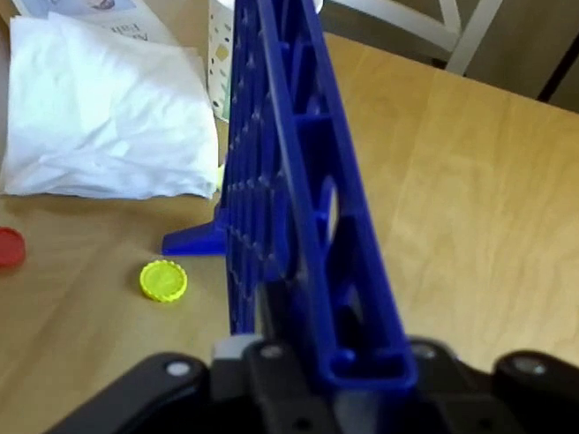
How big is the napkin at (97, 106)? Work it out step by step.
True size ≈ 16.5 cm
Endpoints: (8, 103), (211, 111)
Apparent size = sqrt((211 - 8)^2 + (111 - 103)^2) = 203 px
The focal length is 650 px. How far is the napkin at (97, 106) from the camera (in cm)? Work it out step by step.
Distance = focal length * true size / apparent size = 650 * 16.5 / 203 = 52.8 cm
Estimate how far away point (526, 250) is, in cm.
51.1
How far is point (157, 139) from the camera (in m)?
0.522
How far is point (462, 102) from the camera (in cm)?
62.5
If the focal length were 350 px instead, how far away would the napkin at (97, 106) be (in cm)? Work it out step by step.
Distance = focal length * true size / apparent size = 350 * 16.5 / 203 = 28.4 cm
